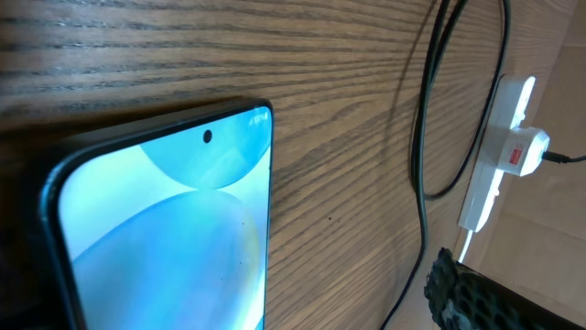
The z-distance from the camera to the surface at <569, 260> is 665 mm.
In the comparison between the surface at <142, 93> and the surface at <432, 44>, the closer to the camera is the surface at <142, 93>.
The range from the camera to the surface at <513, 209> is 719 mm.
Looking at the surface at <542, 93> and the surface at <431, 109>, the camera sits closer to the surface at <431, 109>.
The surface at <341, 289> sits 213 mm from the camera.
